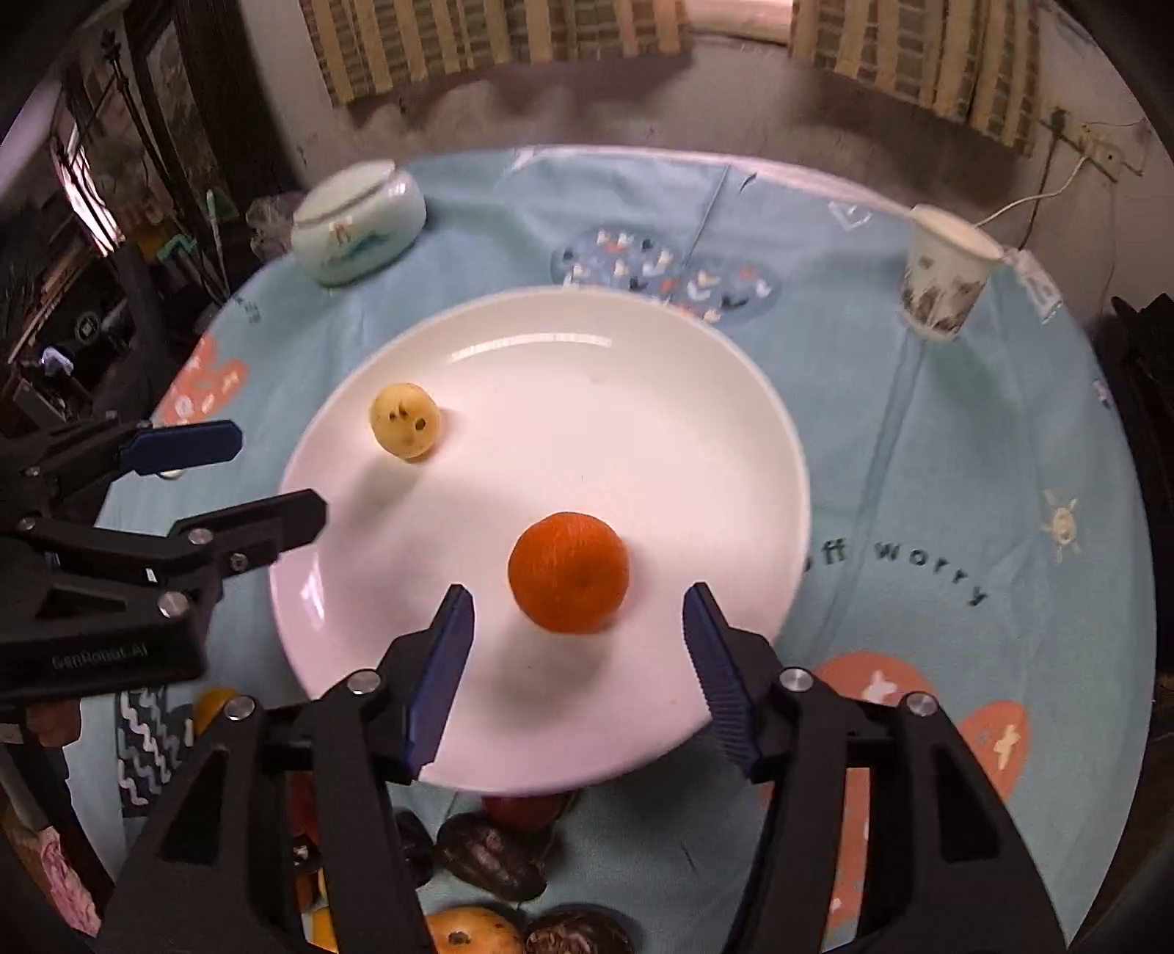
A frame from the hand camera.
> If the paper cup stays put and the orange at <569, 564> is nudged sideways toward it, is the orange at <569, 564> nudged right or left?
right
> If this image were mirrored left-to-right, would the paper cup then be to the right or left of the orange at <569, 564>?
left
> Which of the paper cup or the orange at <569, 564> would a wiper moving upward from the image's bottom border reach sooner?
the orange
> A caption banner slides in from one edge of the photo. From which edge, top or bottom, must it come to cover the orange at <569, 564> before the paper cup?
bottom
